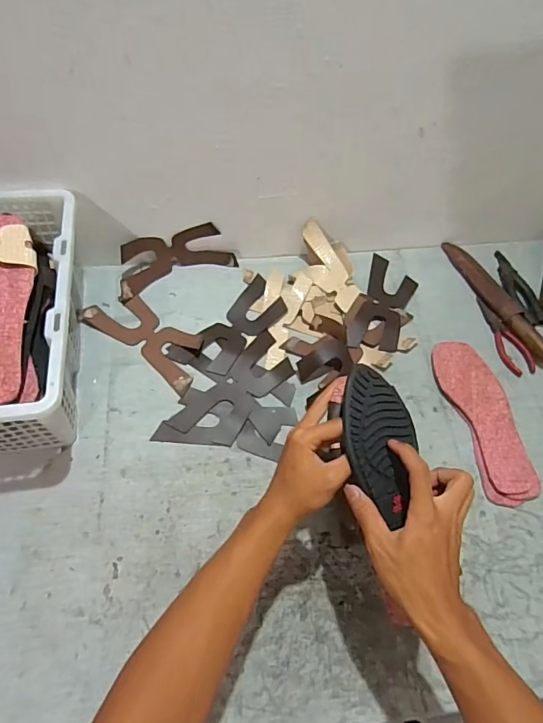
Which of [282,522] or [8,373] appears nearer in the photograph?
[282,522]

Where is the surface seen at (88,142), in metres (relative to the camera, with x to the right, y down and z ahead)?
(-0.245, -0.293, 0.633)

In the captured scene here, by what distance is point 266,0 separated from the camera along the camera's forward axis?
20.05 inches

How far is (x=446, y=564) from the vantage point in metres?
0.404

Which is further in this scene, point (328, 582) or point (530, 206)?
point (530, 206)

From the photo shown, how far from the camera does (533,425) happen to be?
71.5 centimetres

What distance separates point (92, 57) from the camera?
531 mm

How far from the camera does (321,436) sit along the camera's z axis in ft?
1.547

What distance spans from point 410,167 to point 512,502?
20.09 inches

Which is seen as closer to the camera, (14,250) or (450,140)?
(14,250)

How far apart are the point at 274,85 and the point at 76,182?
0.307 meters

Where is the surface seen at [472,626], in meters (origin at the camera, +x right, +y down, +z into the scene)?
(0.165, 0.218, 0.389)

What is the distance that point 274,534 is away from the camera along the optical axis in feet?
1.441

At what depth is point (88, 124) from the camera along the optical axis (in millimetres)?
613

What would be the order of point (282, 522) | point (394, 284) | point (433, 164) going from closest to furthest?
1. point (282, 522)
2. point (433, 164)
3. point (394, 284)

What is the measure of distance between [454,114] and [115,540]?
2.405 ft

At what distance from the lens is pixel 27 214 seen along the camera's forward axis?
0.675 metres

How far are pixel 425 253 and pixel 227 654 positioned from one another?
0.742 meters

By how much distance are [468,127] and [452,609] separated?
0.640 metres

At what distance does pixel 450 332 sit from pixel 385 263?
17.0 cm

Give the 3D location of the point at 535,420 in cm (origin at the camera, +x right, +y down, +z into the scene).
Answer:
(40.1, 8.9, 71.8)

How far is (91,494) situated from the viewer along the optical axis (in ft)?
2.027

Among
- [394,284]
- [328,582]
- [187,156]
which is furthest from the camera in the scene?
[394,284]
